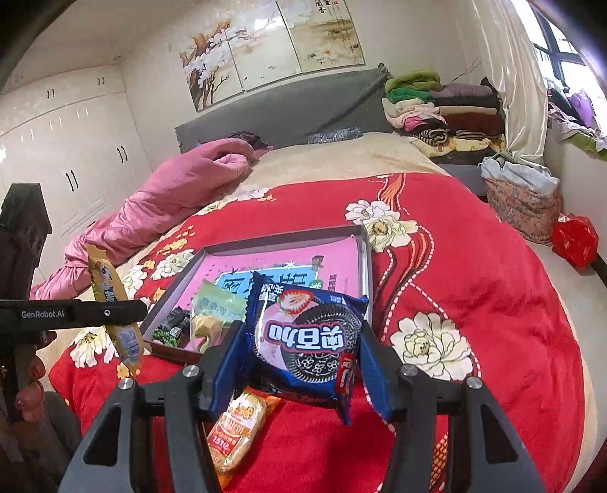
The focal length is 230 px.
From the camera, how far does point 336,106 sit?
1643 millimetres

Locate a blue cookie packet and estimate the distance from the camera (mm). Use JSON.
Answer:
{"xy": [303, 338], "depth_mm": 97}

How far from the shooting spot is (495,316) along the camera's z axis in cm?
18.6

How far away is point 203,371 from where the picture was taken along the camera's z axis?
2.95 inches

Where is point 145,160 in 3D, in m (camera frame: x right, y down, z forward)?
(-2.007, -1.345, 2.281)

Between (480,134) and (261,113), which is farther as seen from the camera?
(261,113)

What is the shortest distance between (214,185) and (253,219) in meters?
0.482

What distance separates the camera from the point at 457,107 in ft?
3.461

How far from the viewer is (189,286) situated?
14.59 inches

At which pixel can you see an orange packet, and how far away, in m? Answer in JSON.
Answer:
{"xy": [236, 424], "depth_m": 0.159}

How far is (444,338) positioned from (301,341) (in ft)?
0.604

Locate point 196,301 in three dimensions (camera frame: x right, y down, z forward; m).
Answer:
(-0.135, 0.047, 0.276)

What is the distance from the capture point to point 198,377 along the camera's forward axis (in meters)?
0.072

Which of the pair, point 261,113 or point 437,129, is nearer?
point 437,129

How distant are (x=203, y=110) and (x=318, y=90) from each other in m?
1.278

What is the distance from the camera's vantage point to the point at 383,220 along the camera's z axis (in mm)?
375

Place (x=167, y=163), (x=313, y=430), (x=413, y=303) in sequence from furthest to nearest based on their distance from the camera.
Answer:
(x=167, y=163)
(x=413, y=303)
(x=313, y=430)

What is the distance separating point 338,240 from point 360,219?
0.096 metres

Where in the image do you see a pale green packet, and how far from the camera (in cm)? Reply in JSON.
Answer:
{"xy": [214, 314], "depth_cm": 26.9}

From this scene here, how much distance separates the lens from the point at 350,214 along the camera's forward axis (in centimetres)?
44.8
